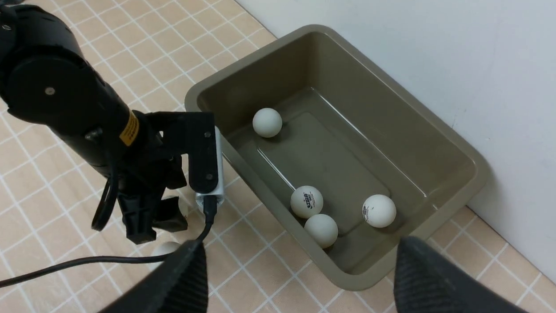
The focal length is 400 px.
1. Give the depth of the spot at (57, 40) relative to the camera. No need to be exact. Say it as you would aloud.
two hundred fifty-eight millimetres
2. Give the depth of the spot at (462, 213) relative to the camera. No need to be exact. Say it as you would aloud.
five hundred ten millimetres
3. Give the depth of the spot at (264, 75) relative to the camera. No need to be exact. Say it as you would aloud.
five hundred thirty-seven millimetres
